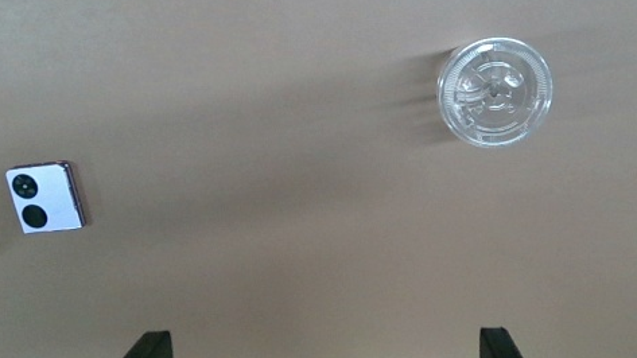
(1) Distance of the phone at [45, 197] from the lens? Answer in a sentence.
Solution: From the viewpoint of this photo, the phone at [45, 197] is 62.8 centimeters away.
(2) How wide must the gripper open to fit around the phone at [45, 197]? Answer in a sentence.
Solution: To grasp the phone at [45, 197], the gripper must open about 8.1 centimeters.
